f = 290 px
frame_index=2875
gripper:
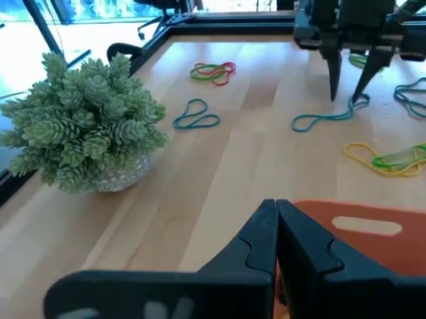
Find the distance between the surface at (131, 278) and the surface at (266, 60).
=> Just about 578 mm.
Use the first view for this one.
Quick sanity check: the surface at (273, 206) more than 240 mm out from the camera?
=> Nope.
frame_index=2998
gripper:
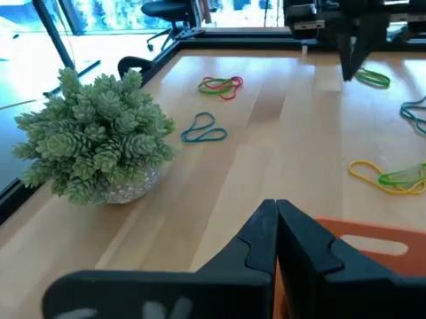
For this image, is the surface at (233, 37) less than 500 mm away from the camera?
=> Nope.
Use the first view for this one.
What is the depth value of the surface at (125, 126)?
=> 272 mm or so.
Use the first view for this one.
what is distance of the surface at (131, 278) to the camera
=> I'd say 36 mm.
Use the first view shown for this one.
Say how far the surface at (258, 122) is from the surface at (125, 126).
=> I get 205 mm.
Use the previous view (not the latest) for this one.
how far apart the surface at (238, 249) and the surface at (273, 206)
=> Estimated: 34 mm.
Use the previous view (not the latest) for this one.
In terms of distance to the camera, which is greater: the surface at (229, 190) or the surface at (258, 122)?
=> The surface at (258, 122) is deeper.
